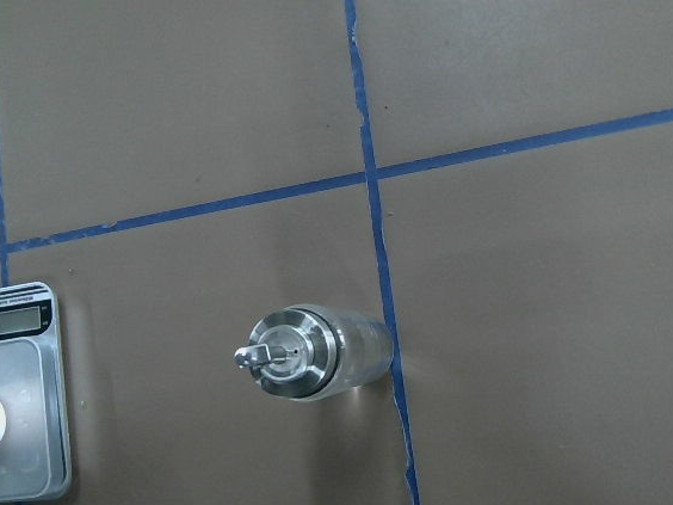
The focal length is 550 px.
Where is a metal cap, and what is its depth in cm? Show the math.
Pixel: (290, 352)
Edge pixels: (260, 386), (323, 320)
Size in the image = sqrt((323 - 260)^2 + (386 - 320)^2) = 91 px
True size ≈ 5.2 cm
Distance = focal length * true size / size in the image = 550 * 5.2 / 91 = 31.4 cm
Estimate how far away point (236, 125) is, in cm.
51.7
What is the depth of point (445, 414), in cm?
45.5
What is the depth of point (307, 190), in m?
0.50
